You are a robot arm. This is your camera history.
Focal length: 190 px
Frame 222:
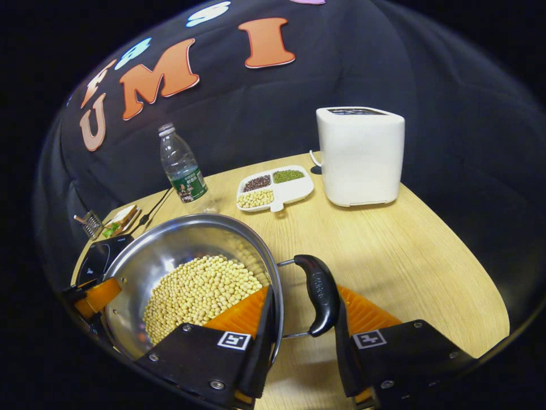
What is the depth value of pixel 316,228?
10.0 in
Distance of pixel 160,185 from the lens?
24.6 in
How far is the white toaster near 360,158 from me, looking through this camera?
8.3 in
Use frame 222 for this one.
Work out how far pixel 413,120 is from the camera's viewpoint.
17.7 in
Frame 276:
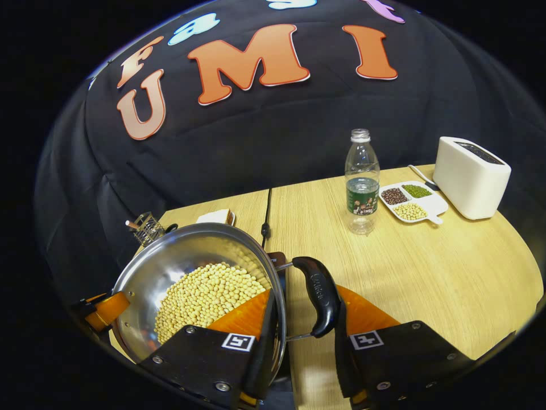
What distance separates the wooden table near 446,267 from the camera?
7.4 in
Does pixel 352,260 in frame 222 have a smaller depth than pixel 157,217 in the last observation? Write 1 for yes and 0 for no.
1
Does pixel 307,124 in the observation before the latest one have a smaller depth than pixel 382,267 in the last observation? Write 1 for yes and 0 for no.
0
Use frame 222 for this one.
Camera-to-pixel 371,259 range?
7.2 in
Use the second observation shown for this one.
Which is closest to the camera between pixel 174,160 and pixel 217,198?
pixel 174,160
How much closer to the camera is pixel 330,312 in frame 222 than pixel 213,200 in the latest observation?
21.6 in
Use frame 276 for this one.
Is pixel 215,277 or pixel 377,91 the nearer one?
pixel 215,277
